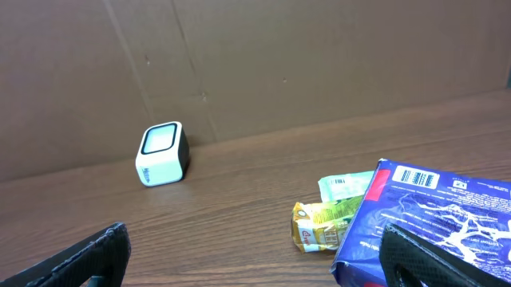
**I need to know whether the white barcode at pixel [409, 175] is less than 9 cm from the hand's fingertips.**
nope

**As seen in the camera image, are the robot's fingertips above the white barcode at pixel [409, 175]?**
nope

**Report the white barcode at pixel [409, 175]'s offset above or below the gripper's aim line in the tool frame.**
down: 4.8 cm

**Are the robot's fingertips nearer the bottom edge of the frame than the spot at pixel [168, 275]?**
nope

